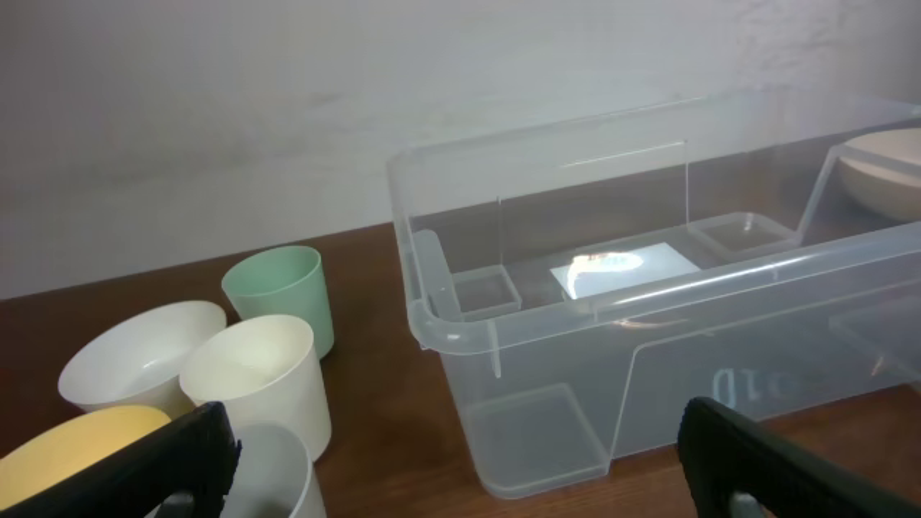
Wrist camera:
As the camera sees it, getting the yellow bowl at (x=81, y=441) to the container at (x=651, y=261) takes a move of 16.8 inches to the right, 4.6 inches up and 5.9 inches forward.
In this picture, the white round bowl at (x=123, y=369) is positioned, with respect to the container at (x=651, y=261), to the left.
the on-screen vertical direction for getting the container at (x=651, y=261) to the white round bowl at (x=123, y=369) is down
